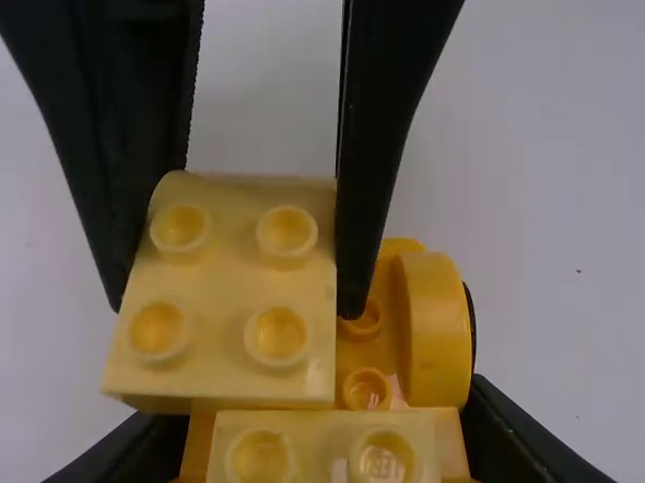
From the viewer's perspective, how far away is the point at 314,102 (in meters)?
0.17

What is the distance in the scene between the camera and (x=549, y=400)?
102 millimetres

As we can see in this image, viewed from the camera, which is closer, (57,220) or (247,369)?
(247,369)

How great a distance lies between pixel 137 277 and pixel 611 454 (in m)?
0.11

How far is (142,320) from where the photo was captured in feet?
0.21

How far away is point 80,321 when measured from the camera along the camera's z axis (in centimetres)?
11.7

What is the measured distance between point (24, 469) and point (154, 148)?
8.2cm

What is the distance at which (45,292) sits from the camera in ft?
0.40

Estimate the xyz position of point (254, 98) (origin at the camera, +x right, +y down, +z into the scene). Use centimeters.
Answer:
(-2.7, -5.7, 17.2)

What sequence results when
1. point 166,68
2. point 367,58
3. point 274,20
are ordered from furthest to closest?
point 274,20 > point 166,68 > point 367,58

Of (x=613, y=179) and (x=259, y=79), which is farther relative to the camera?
(x=259, y=79)

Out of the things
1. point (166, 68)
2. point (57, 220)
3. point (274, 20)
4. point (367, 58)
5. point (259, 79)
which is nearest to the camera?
point (367, 58)

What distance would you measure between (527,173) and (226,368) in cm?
12.5

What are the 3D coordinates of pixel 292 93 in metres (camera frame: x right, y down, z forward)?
(-0.012, -0.060, 0.174)

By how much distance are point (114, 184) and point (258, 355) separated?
0.111 feet

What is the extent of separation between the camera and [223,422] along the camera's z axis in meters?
0.06

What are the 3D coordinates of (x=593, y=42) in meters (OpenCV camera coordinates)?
(0.120, -0.089, 0.189)

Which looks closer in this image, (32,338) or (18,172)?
(32,338)

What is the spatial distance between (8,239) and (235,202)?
104 millimetres

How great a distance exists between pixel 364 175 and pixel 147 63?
40mm

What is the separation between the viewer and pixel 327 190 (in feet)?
0.25

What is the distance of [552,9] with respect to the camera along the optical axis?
0.21 m

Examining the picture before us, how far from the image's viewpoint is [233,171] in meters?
0.15
